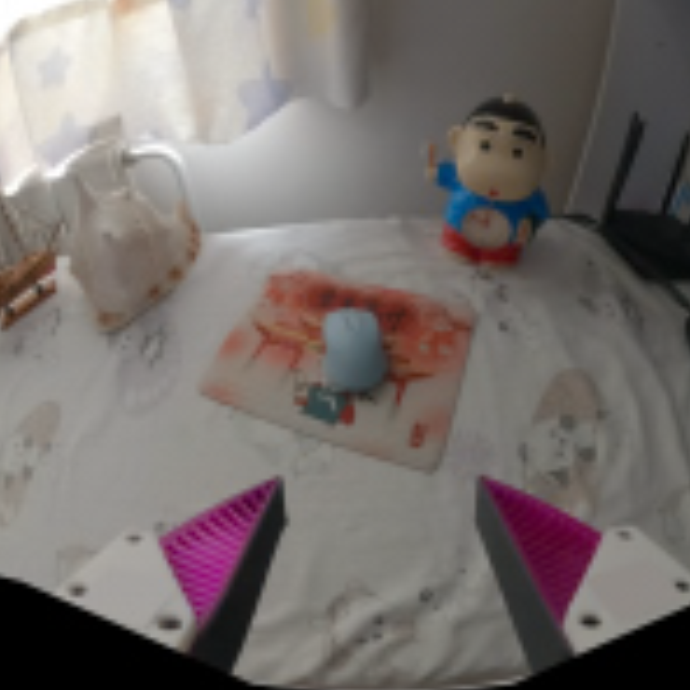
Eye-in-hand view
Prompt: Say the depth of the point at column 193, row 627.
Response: 0.07 metres

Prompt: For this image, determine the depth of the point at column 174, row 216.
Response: 0.55 metres

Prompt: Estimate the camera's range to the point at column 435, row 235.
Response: 0.56 metres

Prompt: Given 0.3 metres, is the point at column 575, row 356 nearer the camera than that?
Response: no

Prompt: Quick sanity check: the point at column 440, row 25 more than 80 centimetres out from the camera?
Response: no

